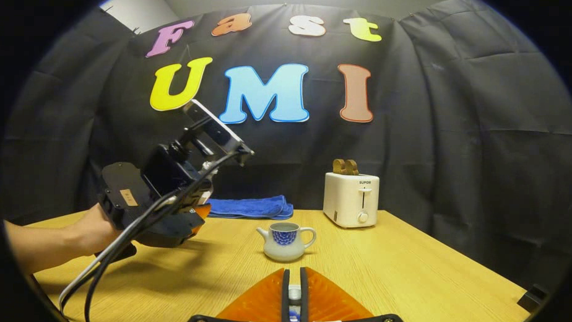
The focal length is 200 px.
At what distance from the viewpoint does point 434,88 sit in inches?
25.28

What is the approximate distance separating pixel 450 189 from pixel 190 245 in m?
0.84

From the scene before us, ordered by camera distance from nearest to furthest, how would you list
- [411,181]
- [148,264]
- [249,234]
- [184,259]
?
[148,264] < [184,259] < [249,234] < [411,181]

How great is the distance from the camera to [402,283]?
21.2cm

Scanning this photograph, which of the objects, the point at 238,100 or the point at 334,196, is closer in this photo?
the point at 334,196

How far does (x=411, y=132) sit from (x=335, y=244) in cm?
63.6

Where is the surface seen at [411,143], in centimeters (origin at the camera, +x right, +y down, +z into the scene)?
(52.3, -10.0, 70.9)

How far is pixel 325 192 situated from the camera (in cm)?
68.4

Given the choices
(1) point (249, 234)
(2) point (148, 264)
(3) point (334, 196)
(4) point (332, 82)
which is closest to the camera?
(2) point (148, 264)

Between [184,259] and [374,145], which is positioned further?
[374,145]

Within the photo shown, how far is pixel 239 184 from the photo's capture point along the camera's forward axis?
75.8 cm

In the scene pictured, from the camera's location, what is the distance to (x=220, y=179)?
2.490 feet

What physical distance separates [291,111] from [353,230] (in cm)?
53.5

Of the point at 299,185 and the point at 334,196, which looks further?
the point at 299,185

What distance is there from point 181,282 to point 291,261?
0.20m

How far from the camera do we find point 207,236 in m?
0.43

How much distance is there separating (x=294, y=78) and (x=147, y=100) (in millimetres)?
707

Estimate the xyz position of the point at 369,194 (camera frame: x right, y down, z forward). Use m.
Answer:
(0.229, 0.101, 0.502)

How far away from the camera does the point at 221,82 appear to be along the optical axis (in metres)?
0.77

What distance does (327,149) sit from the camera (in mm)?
756

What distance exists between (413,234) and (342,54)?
878mm

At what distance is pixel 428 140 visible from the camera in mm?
662

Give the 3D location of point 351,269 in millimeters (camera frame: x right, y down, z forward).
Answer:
(115, 210, 283)
